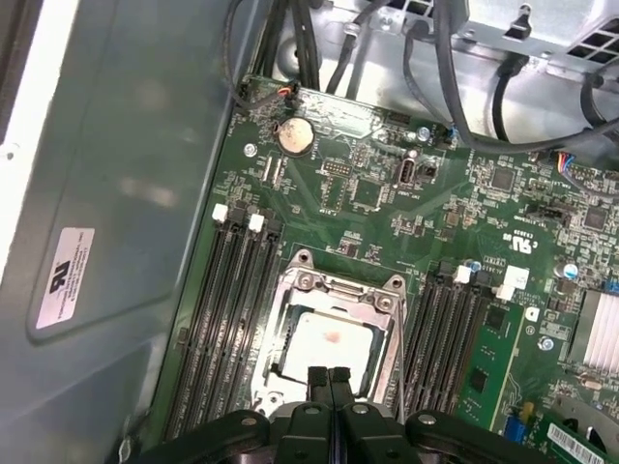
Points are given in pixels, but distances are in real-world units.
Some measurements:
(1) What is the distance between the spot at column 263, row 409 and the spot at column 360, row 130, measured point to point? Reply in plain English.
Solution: Looks like 17.0cm.
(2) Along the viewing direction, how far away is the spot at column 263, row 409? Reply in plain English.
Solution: About 21.8cm.
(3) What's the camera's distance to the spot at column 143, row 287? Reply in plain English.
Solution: I'd say 17.4cm.
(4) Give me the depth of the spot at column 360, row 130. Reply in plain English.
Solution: Depth: 22.3cm.
